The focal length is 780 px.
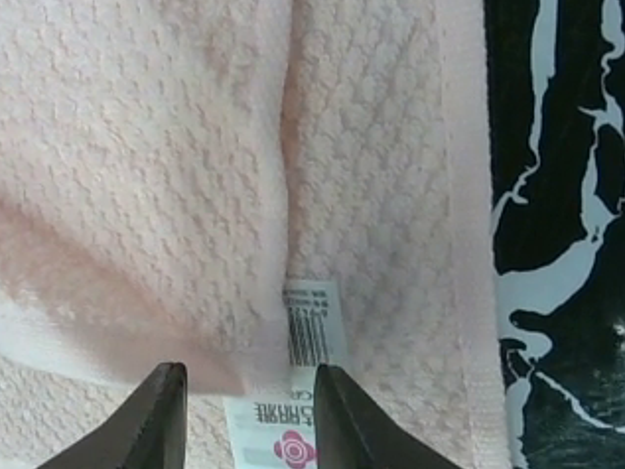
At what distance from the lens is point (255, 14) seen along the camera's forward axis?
0.444 feet

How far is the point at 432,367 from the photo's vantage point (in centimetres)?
14.8

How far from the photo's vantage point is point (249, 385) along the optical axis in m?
0.163

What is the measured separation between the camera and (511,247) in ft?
0.457

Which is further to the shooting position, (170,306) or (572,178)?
(170,306)

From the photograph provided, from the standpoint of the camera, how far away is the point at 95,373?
0.167m

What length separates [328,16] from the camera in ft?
0.442

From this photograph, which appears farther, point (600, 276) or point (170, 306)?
point (170, 306)

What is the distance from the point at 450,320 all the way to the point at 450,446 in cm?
2.8

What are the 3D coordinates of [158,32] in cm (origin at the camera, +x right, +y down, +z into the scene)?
(-2.8, -3.6, 14.0)

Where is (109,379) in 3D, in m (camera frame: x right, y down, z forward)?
(-0.045, 0.032, 0.168)

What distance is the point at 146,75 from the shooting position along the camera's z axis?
0.143m

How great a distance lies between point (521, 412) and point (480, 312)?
2.4cm

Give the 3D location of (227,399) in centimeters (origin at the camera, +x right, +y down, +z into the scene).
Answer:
(-1.8, 3.6, 16.6)

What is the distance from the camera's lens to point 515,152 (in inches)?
5.26

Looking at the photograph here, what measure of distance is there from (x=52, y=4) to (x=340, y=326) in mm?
83

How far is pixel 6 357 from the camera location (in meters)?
0.174

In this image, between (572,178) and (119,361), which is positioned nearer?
(572,178)

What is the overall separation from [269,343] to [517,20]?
3.00 inches

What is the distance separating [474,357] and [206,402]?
0.196ft

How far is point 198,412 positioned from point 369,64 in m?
0.085
